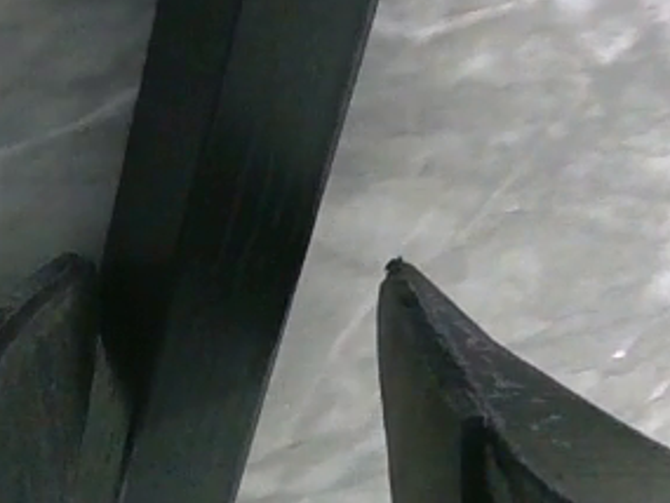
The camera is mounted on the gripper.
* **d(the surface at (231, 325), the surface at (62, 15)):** 5.1 centimeters.
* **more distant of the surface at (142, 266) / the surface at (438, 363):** The surface at (142, 266).
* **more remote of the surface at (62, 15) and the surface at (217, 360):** The surface at (217, 360).
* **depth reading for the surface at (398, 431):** 12.6 centimeters.
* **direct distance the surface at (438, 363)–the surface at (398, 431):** 2.6 centimeters.
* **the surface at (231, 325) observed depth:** 15.1 centimeters.
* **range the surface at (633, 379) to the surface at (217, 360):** 10.8 centimeters.
